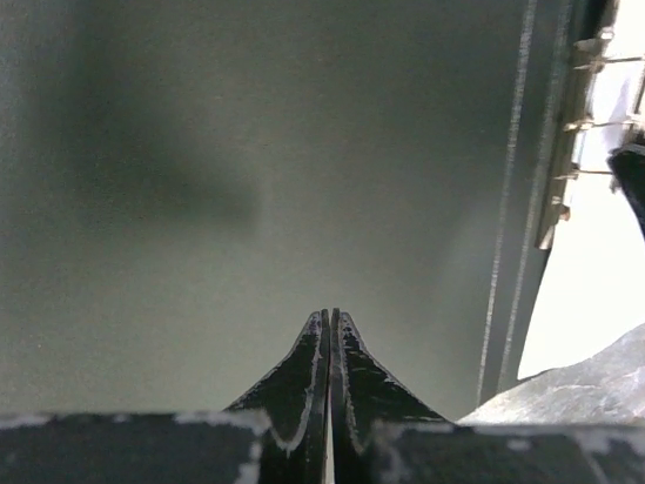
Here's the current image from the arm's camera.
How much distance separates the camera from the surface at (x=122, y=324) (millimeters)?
approx. 174 millimeters
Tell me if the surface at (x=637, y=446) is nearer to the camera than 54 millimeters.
yes
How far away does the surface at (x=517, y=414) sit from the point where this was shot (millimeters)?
approx. 333 millimeters
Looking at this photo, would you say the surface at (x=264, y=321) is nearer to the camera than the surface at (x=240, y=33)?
no
